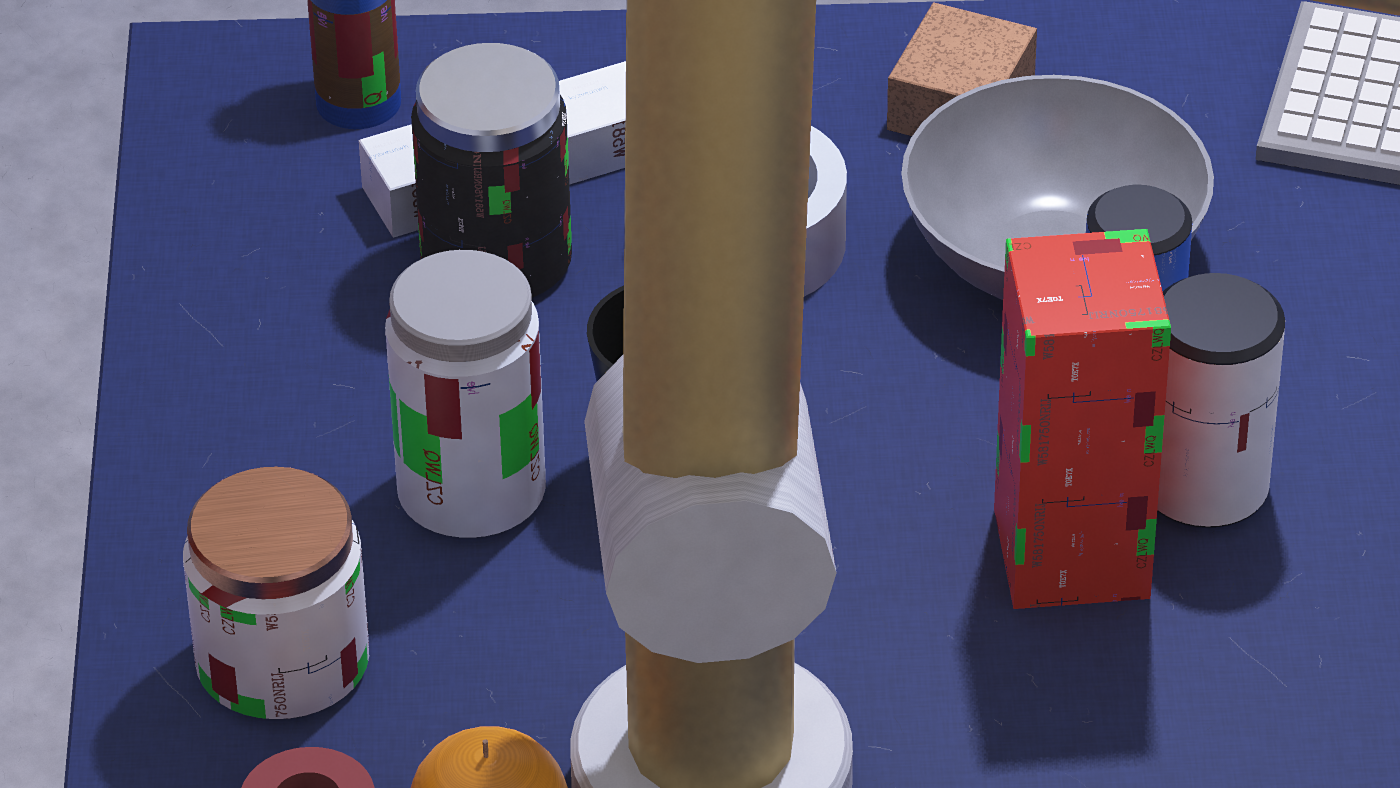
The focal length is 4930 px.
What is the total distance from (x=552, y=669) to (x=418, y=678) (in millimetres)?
66

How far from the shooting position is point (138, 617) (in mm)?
2464

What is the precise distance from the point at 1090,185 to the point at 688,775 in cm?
51.4

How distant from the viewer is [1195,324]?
2.433 metres

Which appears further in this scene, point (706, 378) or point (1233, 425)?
point (1233, 425)

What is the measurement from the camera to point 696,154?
2.050 metres

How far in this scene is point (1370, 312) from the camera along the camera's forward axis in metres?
2.618

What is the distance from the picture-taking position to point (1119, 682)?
242.5cm

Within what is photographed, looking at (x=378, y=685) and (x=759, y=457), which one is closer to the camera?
(x=759, y=457)

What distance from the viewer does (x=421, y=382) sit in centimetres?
242.7

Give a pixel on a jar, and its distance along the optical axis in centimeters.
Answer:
(466,394), 242.6 centimeters

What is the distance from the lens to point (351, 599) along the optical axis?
238.2 cm

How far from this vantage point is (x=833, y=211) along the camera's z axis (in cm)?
261.2

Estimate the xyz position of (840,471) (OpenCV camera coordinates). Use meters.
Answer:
(0.072, 0.040, 2.535)

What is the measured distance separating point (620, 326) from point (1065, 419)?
10.23 inches

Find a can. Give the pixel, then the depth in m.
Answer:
[1219, 399], 2.435 m

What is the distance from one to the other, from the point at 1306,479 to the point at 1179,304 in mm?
142

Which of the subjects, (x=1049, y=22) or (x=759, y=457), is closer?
(x=759, y=457)

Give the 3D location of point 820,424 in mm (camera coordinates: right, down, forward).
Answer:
(63, 16, 2560)
